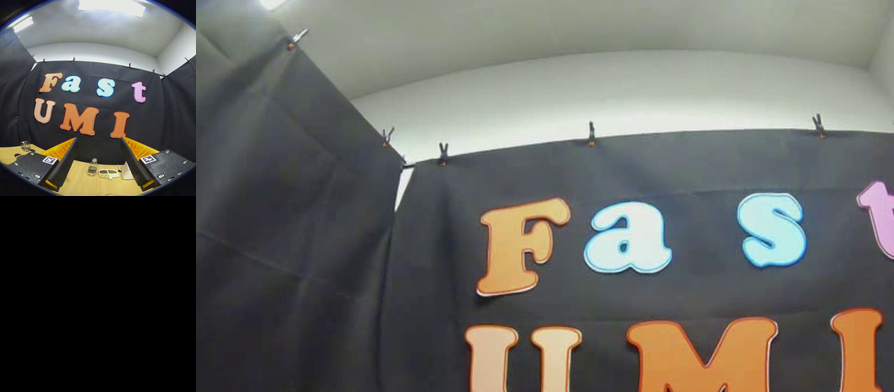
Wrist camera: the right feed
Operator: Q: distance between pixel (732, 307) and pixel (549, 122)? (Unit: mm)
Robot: Roughly 1673 millimeters.
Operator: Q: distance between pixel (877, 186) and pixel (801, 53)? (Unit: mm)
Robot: Roughly 2081 millimeters.
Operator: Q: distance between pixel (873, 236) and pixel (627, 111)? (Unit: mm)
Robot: Roughly 1570 millimeters.
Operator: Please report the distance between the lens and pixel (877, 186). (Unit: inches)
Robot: Roughly 30.0 inches.
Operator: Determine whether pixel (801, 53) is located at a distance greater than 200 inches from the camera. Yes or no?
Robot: No.
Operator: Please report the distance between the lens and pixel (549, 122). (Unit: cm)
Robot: Roughly 213.0 centimeters.
